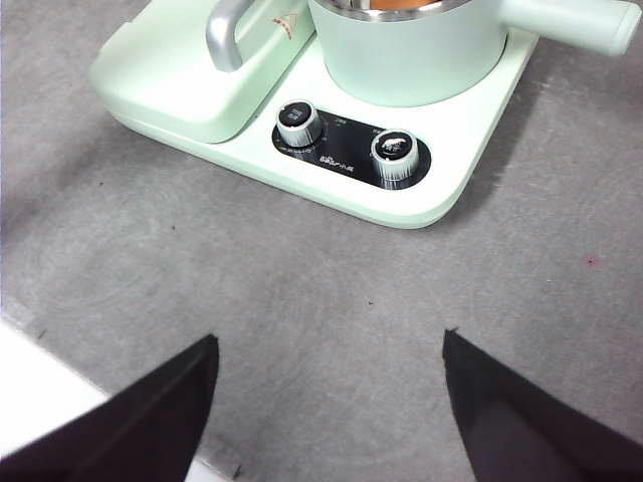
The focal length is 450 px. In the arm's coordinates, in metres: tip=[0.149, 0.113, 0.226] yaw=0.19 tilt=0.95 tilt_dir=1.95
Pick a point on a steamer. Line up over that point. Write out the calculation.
Steamer: pixel (411, 49)
Where the gripper would land: (412, 451)
Gap right in the image ≈ 0.033 m
Gap up in the image ≈ 0.239 m
Image right, in the arm's axes = (cos(yaw), sin(yaw)) = (cos(0.19), sin(0.19)) = (0.982, 0.189)
Image up, in the arm's axes = (-sin(yaw), cos(yaw)) = (-0.189, 0.982)
Move = gap right × image right + gap up × image up = 0.033 × (0.982, 0.189) + 0.239 × (-0.189, 0.982) = (-0.013, 0.241) m
Goal = tip + move = (0.149, 0.113) + (-0.013, 0.241) = (0.136, 0.354) m
Distance to move = √((-0.013)² + 0.241²) = 0.241 m
Lined up before moving (within 0.02 m)? 0.241 ≥ 0.02, so no
